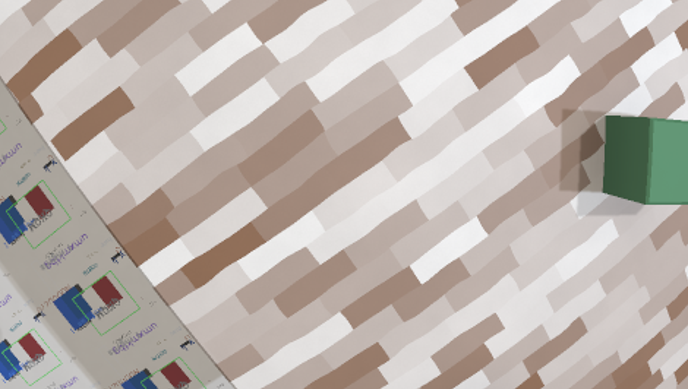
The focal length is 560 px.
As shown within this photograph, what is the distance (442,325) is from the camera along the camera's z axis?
0.295 metres

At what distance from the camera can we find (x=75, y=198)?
106.0cm

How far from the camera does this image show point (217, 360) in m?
0.279

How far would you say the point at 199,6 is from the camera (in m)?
0.252

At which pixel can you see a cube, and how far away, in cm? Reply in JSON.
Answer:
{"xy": [655, 160], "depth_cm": 25.3}

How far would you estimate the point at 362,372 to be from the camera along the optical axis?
11.49 inches

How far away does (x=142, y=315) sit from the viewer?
1.117 meters
